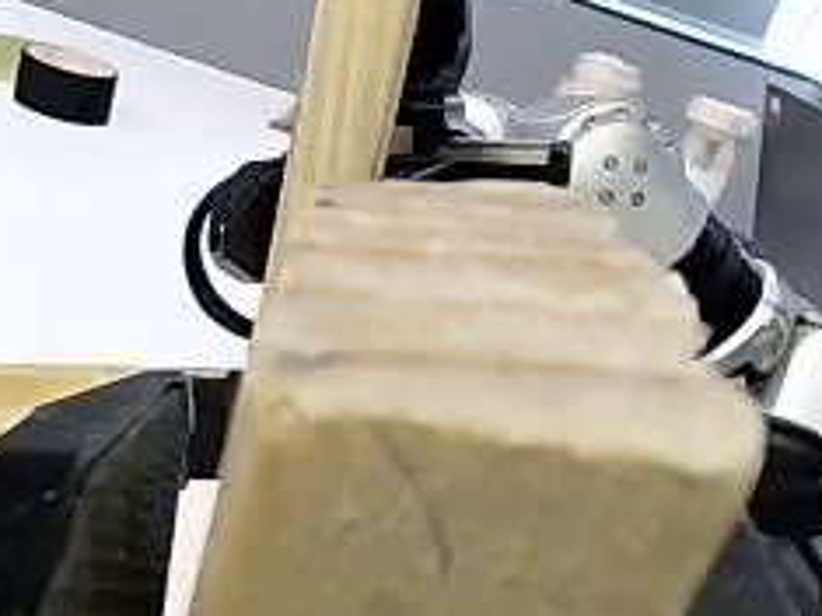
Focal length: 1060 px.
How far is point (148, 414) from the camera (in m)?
0.089
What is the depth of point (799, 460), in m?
0.425
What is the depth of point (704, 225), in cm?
41.6
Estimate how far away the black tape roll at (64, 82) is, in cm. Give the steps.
Actual size ≈ 8.2 cm
Opposite edges: (19, 72), (114, 96)
Size in the image = sqrt((114 - 19)^2 + (96 - 72)^2) = 98 px
Distance from the camera = focal length * actual size / size in the image = 1060 * 8.2 / 98 = 88.7 cm
